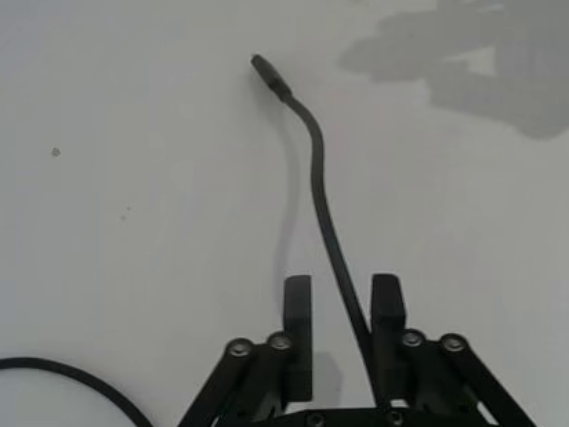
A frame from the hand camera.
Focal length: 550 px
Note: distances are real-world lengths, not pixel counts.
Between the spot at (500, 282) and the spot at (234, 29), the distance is 0.197 metres.
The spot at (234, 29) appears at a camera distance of 0.310 metres.
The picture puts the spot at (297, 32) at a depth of 0.295 metres.
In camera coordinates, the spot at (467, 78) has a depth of 0.252 metres.
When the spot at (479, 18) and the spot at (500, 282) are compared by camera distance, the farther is the spot at (479, 18).
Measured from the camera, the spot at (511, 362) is 0.193 metres away.
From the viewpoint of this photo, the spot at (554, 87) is 0.237 metres away.
